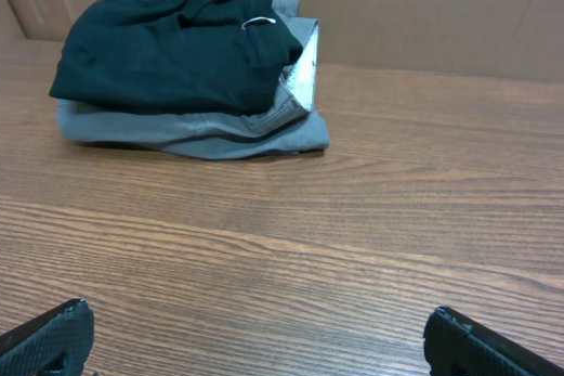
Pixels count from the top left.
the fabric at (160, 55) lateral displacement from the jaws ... Left: 9 centimetres.
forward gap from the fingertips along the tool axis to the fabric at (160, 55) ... 28 centimetres.
